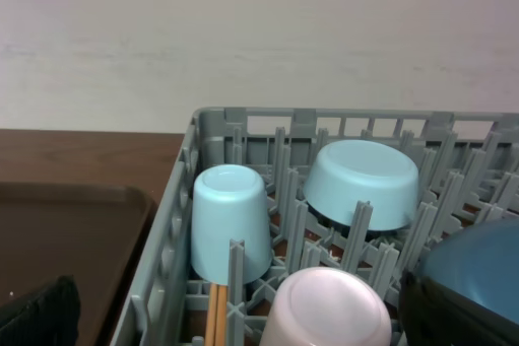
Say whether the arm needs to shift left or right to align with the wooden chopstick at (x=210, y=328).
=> Looks like left.
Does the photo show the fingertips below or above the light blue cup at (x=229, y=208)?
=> The fingertips appear below the light blue cup at (x=229, y=208) in the photo.
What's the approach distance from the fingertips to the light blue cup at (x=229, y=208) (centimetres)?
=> 14.7 centimetres.
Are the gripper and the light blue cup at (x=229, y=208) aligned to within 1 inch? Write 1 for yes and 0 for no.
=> 0
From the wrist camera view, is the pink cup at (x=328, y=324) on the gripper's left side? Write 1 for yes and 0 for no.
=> 0
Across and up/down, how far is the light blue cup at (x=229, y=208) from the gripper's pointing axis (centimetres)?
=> You'd move 0.3 centimetres left and 5.1 centimetres down.
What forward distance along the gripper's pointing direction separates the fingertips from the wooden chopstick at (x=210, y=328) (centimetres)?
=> 10.7 centimetres ahead.
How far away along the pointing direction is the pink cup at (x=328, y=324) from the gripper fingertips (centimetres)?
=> About 3.9 centimetres.
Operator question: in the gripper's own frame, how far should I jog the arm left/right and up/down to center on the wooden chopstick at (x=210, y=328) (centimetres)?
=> Shift 1.6 centimetres left and 13.2 centimetres down.
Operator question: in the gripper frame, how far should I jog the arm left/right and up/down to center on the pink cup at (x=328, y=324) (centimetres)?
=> Shift 4.5 centimetres right and 5.2 centimetres down.
